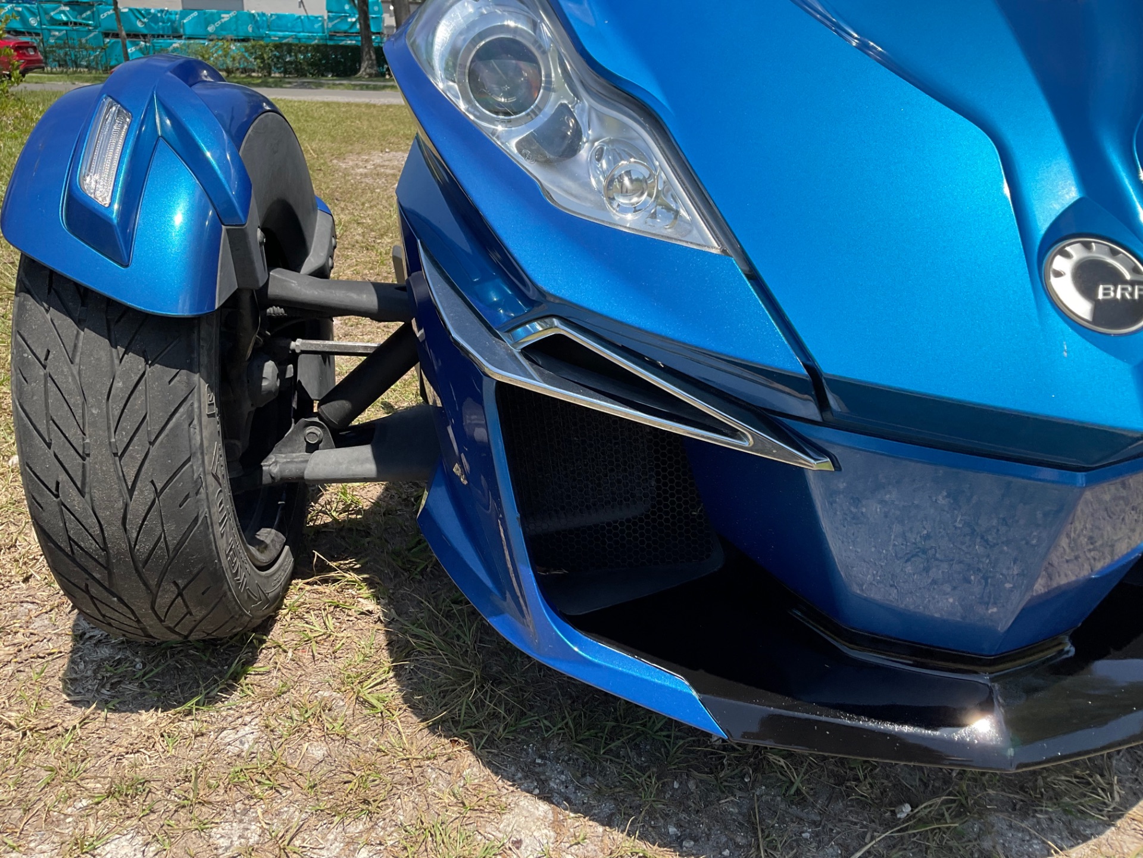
A straight line from the chrome trim strip at pixel (568, 390) to the front air intake vent at pixel (601, 503) would be 26 centimeters long.
For the chrome trim strip at pixel (568, 390) versus the front wheel at pixel (152, 460), closer to the camera is the chrome trim strip.
The estimated width of the front air intake vent at pixel (601, 503) is 20 centimeters.
